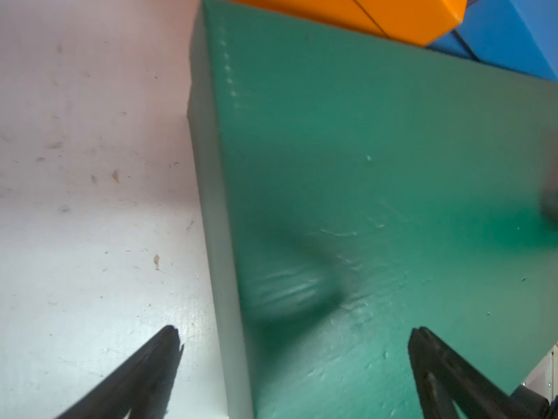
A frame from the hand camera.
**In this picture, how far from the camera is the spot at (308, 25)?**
10.4 centimetres.

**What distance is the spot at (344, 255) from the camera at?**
11.4 centimetres.

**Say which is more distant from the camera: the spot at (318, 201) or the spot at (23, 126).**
The spot at (23, 126).

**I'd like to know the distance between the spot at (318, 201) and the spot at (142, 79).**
15.8 centimetres.

